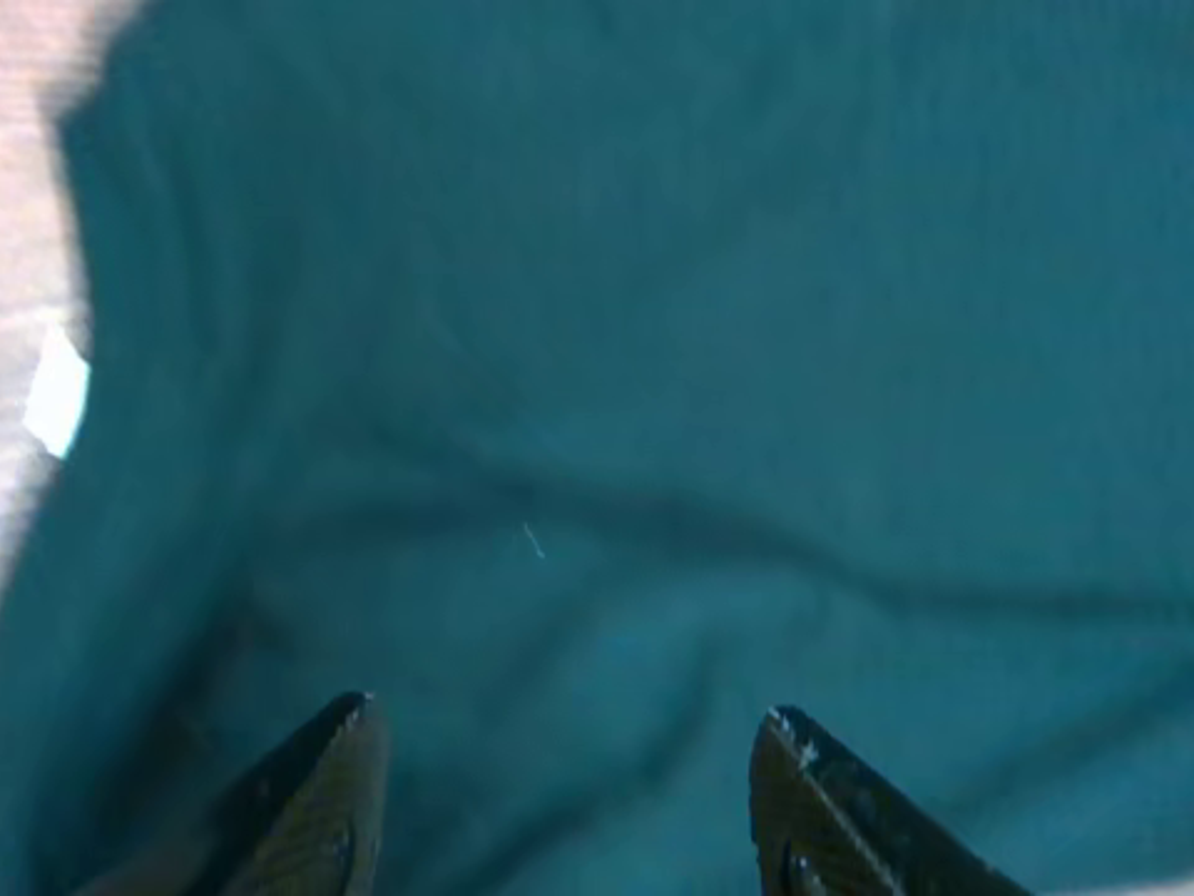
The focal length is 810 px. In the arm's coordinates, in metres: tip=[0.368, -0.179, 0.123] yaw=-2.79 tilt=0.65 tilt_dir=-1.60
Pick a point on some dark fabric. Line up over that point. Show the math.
Dark fabric: at (730, 357)
Spot straight below the gripper: (437, 635)
Error right in the image ≈ 0.088 m
Error up in the image ≈ 0.085 m
Image right, in the arm's axes = (cos(yaw), sin(yaw)) = (cos(-2.79), sin(-2.79)) = (-0.939, -0.344)
Image up, in the arm's axes = (-sin(yaw), cos(yaw)) = (0.344, -0.939)
Move = error right × image right + error up × image up = 0.088 × (-0.939, -0.344) + 0.085 × (0.344, -0.939) = (-0.053, -0.110) m
New position = tip + move = (0.368, -0.179) + (-0.053, -0.110) = (0.315, -0.289) m
Length of the move = √((-0.053)² + (-0.110)²) = 0.122 m
Lined up to begin with (within 0.02 m)? 0.122 ≥ 0.02, so no
